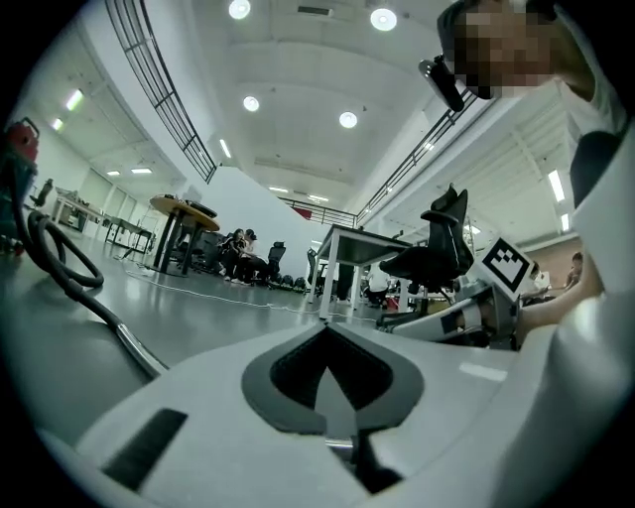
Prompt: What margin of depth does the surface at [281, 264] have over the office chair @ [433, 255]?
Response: about 3.35 metres

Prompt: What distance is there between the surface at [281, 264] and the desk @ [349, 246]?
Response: about 2.96 metres

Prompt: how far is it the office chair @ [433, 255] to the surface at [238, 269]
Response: about 3.11 metres

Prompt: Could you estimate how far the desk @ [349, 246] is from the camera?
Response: about 1.48 metres

